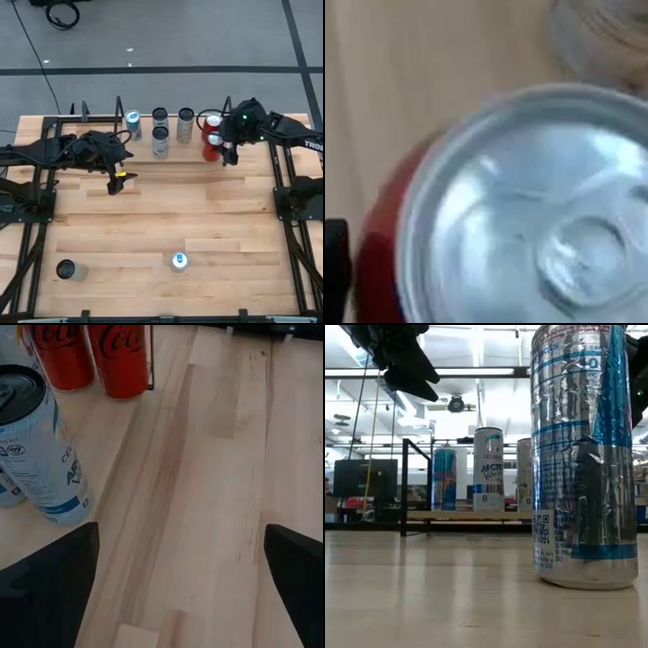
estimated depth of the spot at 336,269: 10 cm
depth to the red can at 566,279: 9 cm
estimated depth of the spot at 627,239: 10 cm
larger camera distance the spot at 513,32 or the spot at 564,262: The spot at 513,32
